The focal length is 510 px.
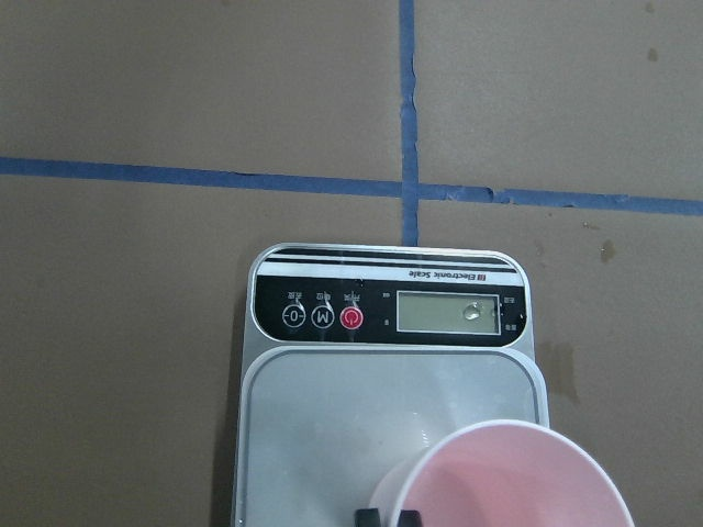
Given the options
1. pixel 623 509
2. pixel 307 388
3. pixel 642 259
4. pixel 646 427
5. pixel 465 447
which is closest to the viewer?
pixel 623 509

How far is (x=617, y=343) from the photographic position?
292 mm

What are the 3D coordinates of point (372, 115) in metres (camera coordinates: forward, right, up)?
(0.311, 0.013, 0.092)

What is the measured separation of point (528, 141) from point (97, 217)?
257 mm

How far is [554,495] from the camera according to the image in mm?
201

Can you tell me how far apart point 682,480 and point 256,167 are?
0.29 metres

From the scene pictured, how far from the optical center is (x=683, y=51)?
34.5 cm

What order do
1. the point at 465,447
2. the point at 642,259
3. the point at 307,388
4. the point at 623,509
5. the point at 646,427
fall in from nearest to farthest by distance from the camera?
the point at 623,509
the point at 465,447
the point at 307,388
the point at 646,427
the point at 642,259

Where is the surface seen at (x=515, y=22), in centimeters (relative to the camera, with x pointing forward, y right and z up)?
(33.7, 10.8, 16.1)

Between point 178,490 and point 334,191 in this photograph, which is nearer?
point 178,490

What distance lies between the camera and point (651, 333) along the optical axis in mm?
296

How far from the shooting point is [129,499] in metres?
0.25

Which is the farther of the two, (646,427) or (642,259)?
(642,259)

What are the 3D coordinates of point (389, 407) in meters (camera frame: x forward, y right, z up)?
(0.244, 0.018, -0.068)

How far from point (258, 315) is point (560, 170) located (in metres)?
0.20

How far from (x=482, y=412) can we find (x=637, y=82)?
245 millimetres

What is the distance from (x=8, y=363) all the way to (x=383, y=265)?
0.650 feet

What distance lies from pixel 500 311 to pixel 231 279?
14.5cm

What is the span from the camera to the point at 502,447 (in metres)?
0.20

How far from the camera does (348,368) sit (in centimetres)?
24.8

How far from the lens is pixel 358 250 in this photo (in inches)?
10.59

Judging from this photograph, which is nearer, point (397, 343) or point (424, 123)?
point (397, 343)

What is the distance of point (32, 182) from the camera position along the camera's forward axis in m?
0.28
